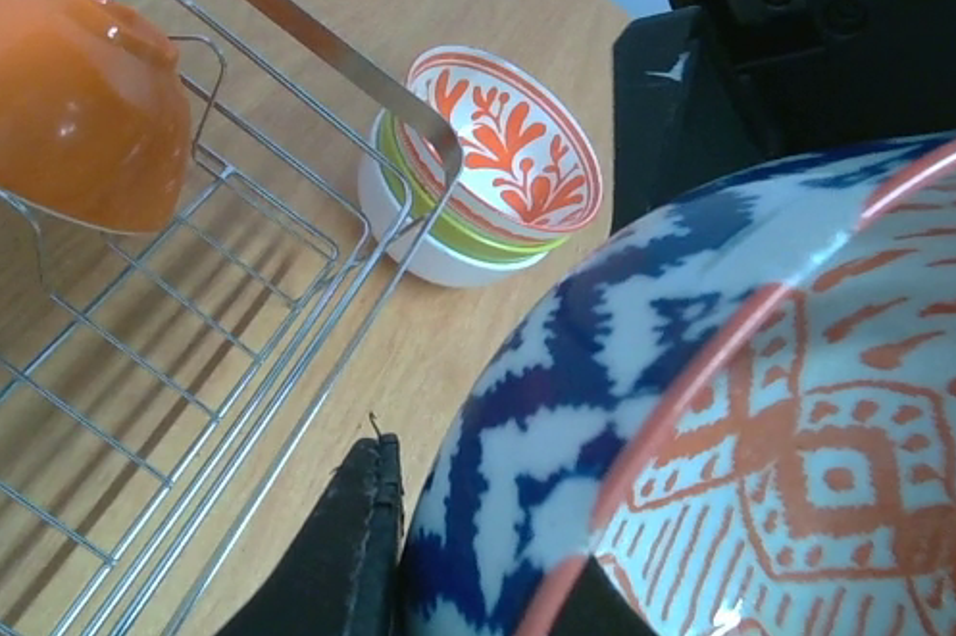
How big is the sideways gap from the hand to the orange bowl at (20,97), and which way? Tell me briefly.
Just about 12.7 centimetres to the left.
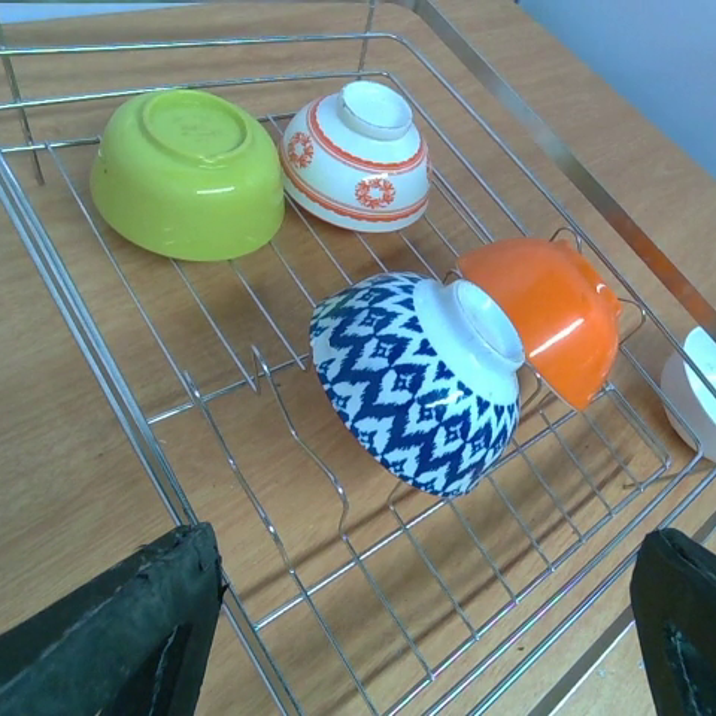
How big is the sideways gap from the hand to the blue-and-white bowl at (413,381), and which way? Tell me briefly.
Just about 0.6 centimetres to the left.
